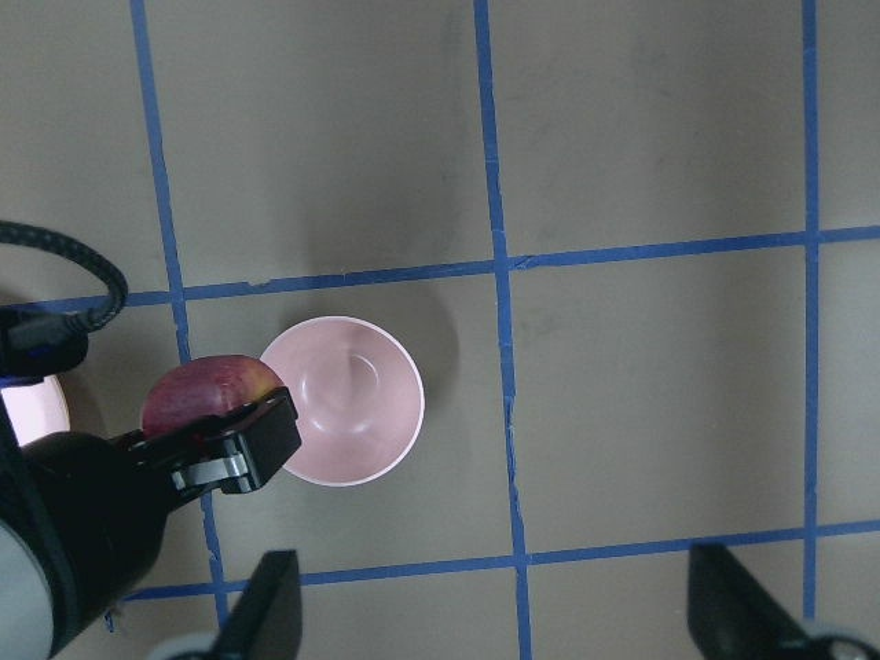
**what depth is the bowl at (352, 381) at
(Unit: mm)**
489

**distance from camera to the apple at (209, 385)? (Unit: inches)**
11.8

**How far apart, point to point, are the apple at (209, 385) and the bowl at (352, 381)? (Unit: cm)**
19.5

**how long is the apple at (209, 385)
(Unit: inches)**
2.5

